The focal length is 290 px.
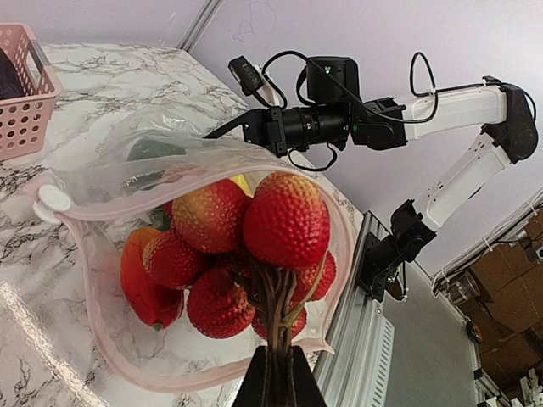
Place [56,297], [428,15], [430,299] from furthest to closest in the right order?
[430,299]
[428,15]
[56,297]

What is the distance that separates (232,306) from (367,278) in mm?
417

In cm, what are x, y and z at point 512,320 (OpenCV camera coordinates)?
(195.0, 92.0, 169.5)

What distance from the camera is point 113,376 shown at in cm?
17.7

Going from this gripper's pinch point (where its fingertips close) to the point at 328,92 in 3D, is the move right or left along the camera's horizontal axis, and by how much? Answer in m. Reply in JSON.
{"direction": "right", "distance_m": 0.068}

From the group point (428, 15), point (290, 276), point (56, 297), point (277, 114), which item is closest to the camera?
point (290, 276)

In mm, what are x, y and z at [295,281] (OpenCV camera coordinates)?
(8, 29, 112)

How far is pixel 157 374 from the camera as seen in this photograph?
20.2 cm

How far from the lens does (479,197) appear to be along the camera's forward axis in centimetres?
61.5

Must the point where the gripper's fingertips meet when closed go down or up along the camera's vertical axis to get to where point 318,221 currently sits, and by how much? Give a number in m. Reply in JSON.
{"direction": "up", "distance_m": 0.048}

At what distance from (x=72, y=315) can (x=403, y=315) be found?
0.55m

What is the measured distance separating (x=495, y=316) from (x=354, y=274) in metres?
2.20

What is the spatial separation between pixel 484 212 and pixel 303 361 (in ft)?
2.52

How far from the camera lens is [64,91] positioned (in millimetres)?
331

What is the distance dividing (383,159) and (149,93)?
0.56 meters

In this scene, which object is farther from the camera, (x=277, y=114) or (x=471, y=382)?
(x=471, y=382)

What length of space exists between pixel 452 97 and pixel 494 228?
494 millimetres

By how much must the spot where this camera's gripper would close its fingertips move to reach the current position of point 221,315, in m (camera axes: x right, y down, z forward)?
(-0.028, -0.001, 0.039)

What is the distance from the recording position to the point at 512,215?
58.3cm

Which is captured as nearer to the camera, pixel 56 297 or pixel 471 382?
pixel 56 297

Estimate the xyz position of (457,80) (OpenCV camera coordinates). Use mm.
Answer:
(429, -304, 540)

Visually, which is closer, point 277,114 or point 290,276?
point 290,276

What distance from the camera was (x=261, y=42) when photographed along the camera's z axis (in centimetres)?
68.2

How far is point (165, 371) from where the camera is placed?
0.21 metres

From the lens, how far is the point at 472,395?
1.556ft

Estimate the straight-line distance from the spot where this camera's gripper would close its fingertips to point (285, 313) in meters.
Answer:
0.02

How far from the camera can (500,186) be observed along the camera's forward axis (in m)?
0.58
